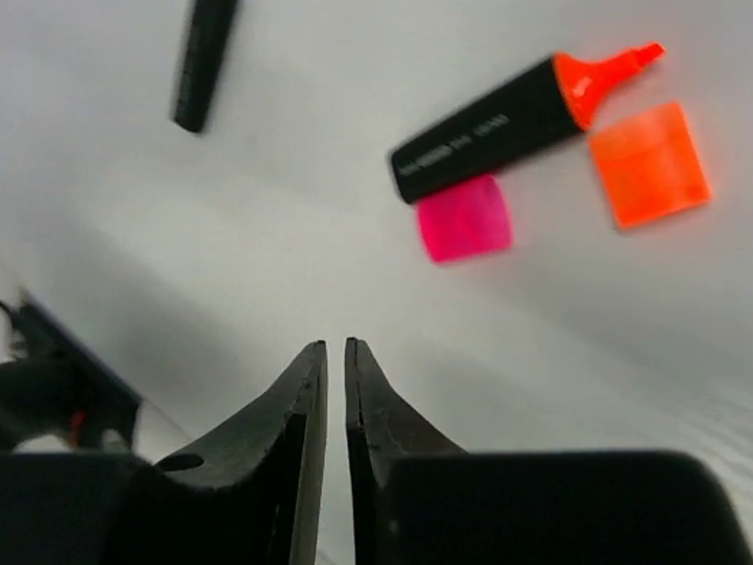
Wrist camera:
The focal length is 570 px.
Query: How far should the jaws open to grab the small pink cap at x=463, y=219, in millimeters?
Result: 33 millimeters.
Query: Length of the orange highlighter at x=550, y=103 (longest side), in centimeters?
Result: 9.7 centimeters.
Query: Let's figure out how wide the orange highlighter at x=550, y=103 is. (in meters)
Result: 0.025 meters.
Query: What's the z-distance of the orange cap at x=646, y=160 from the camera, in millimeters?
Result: 166 millimeters.
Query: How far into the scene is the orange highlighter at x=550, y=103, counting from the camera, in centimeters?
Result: 17.9 centimeters.
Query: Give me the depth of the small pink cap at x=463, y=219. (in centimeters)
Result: 20.6 centimeters.
